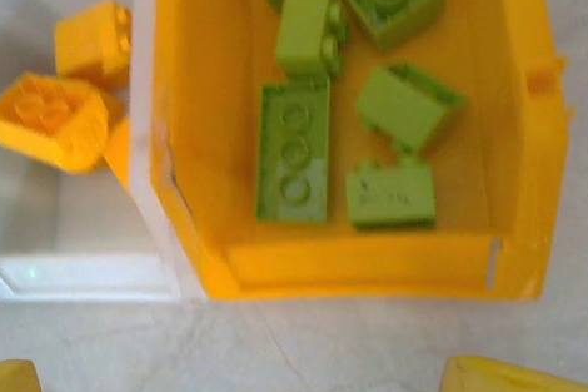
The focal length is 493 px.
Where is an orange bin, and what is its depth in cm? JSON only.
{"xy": [363, 266], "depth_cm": 17.4}
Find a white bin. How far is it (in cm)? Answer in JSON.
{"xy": [25, 225], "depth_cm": 25.9}
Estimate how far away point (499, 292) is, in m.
0.162
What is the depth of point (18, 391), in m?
0.085
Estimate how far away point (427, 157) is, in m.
0.206
